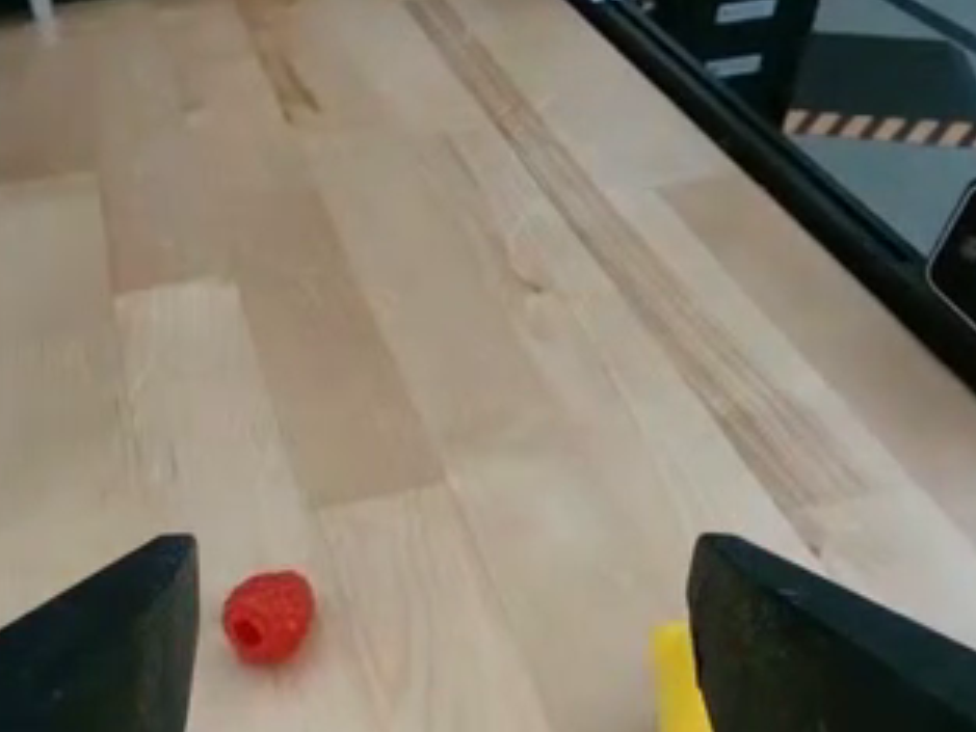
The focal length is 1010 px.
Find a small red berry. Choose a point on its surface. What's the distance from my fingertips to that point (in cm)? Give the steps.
Where the fingertips would meet: pixel (452, 588), depth ≈ 11.0 cm
Small red berry: pixel (263, 615), depth ≈ 26.6 cm
Ahead = object depth - fingertip depth = 26.6 - 11.0 = 15.6 cm
Right of the fingertips ≈ -3.5 cm
Down from the fingertips ≈ 3.4 cm
Straight-line distance = √(ahead² + right² + down²) = √(15.6² + (-3.5)² + 3.4²) = 16.3 cm
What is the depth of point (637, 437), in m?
0.333
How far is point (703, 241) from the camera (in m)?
0.413
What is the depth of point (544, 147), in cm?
47.0
